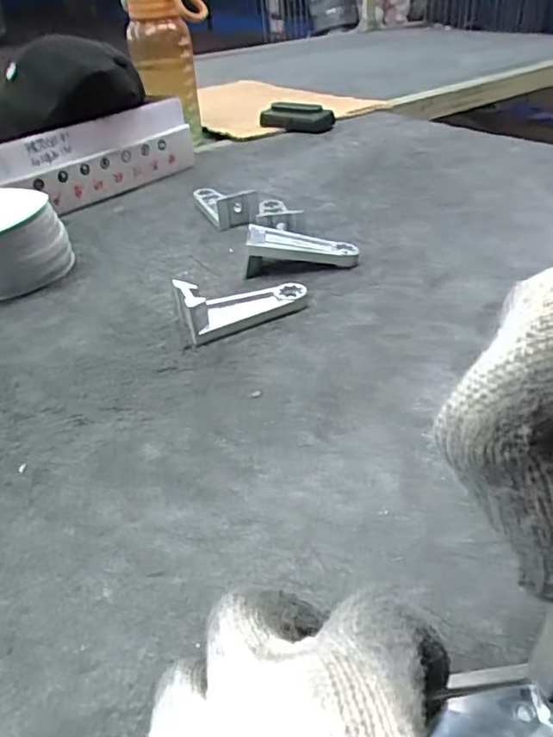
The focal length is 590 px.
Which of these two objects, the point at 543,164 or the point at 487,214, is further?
the point at 543,164

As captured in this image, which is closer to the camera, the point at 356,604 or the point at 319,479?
the point at 356,604

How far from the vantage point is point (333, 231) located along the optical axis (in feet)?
1.823

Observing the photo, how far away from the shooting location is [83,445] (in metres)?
0.328

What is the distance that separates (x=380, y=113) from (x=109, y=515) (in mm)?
855

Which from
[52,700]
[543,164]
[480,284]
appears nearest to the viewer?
[52,700]

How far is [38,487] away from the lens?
303mm

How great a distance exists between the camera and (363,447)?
0.315m

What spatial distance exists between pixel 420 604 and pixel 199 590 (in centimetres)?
9.1

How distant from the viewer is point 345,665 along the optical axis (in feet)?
0.454

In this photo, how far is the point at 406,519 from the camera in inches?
10.75

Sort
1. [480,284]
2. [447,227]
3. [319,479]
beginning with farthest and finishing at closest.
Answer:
[447,227] > [480,284] > [319,479]

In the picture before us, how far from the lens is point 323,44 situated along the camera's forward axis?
5.555ft

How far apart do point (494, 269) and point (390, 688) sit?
0.401 meters

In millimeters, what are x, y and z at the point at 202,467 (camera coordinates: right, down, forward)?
(-39, 52, 308)

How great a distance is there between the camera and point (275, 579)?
0.250 m

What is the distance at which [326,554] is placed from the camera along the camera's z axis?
25.9 cm

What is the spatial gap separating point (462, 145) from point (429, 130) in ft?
0.285

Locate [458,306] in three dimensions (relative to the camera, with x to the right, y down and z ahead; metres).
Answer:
(0.134, -0.045, 0.432)

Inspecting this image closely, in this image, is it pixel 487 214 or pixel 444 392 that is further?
pixel 487 214

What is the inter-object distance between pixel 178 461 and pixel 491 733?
7.29 inches

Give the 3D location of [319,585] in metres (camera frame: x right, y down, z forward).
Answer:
(0.018, 0.091, 0.246)

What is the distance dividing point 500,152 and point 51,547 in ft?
2.315
